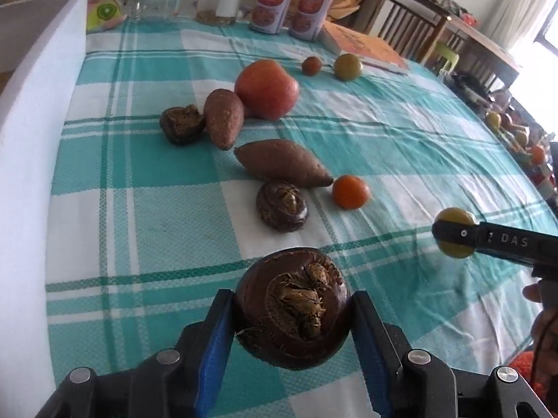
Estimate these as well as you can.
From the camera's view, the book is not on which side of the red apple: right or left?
Left
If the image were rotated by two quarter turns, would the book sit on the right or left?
Left
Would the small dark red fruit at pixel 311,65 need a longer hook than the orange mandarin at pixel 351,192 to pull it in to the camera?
Yes
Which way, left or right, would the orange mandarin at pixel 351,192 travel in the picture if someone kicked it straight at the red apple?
Left
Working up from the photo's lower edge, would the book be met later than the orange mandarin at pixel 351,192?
Yes
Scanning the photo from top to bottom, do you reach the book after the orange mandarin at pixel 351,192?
No
